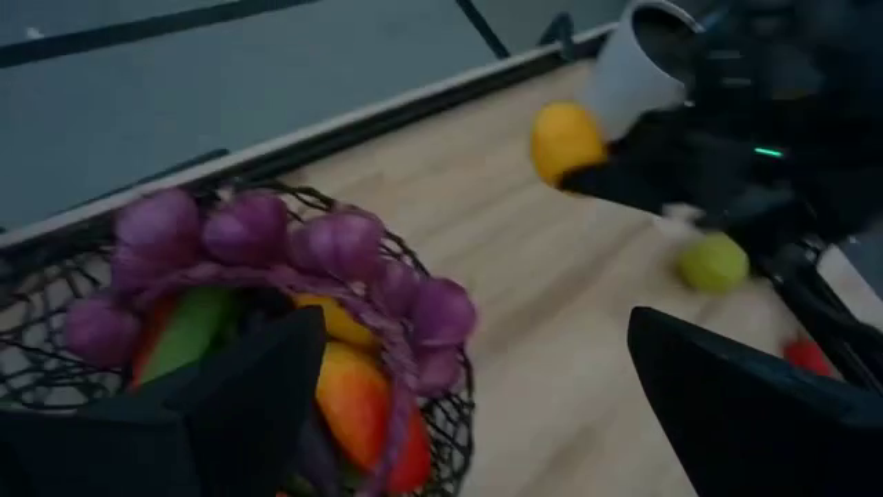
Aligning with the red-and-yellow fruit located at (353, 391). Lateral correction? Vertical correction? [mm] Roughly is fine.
left by 73, down by 138
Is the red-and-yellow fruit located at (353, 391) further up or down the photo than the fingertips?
down
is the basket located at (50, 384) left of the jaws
yep
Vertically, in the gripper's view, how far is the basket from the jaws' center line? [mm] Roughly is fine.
down by 137
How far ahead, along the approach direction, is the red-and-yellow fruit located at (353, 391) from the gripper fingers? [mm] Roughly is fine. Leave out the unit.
158
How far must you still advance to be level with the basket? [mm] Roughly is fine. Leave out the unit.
162
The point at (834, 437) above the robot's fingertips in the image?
nope
